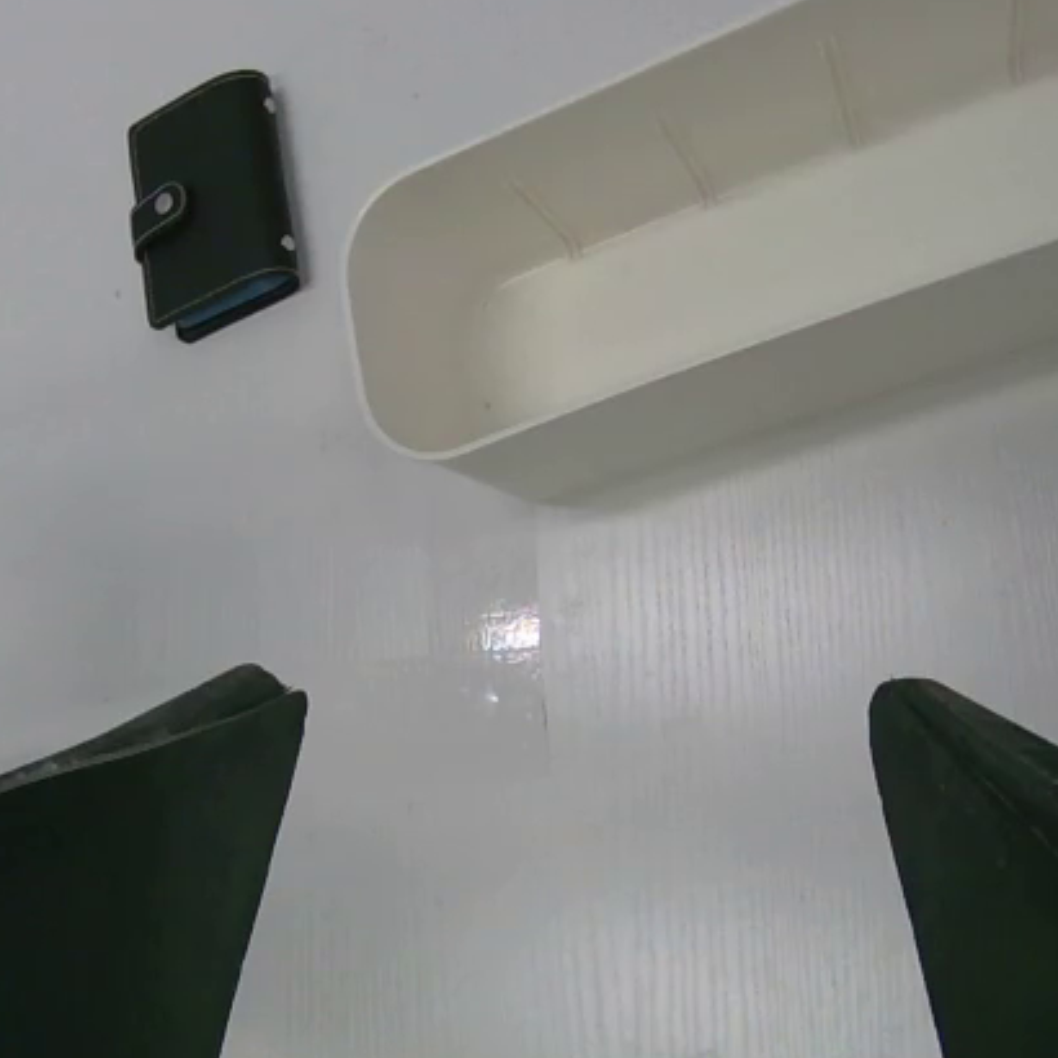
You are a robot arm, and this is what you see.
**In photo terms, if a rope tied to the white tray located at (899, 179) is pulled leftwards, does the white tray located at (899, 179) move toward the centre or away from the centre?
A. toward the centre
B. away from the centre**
A

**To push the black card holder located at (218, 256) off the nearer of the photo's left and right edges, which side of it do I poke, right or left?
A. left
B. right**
B

